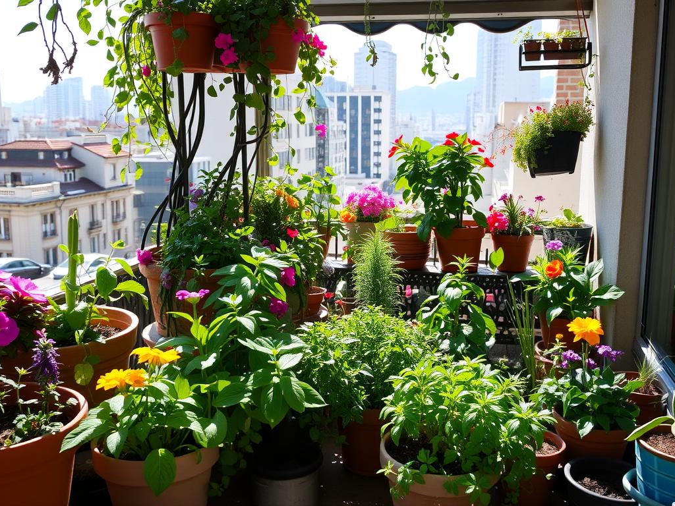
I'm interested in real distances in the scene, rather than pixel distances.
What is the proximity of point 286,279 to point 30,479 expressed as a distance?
933 mm

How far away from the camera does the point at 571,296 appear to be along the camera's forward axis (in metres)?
2.83

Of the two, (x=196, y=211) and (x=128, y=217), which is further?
(x=128, y=217)

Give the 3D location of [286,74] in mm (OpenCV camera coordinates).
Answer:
(-200, -699, 2593)

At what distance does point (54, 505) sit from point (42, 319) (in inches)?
21.5

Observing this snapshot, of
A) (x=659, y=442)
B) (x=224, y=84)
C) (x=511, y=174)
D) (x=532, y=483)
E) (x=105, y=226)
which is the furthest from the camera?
(x=511, y=174)

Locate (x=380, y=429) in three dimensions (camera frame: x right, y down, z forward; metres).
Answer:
(0.15, 0.61, 2.27)

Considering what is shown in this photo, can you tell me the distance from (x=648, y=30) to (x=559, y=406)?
5.22 feet

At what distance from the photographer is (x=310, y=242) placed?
2544 mm

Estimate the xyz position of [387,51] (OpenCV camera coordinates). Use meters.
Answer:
(0.28, -1.14, 3.71)

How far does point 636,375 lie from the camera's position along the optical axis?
2527 mm

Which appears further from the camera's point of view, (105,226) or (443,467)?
(105,226)

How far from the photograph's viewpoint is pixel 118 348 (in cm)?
221

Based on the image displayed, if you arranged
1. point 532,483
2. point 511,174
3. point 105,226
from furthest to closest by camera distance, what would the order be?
point 511,174
point 105,226
point 532,483

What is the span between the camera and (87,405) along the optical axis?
187 cm

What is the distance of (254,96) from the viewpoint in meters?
2.35

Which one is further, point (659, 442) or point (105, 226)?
point (105, 226)

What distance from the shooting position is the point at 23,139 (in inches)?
119

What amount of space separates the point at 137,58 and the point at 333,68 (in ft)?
2.85

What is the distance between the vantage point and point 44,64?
204 centimetres

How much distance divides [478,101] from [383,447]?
17.2 metres

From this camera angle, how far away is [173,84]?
3.28m

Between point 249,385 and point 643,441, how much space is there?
109 cm
